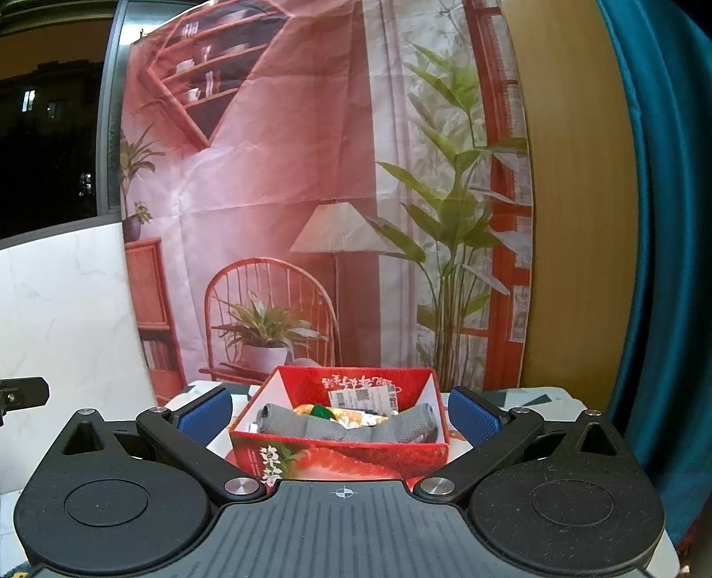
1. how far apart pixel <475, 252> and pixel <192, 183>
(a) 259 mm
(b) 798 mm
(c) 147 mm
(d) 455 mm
b
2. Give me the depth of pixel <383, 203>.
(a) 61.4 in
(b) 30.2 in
b
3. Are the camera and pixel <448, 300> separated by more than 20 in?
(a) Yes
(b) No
a
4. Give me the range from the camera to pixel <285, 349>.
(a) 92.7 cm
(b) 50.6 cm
a
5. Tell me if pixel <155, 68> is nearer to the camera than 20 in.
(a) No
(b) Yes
a
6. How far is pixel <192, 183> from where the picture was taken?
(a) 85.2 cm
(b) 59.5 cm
a
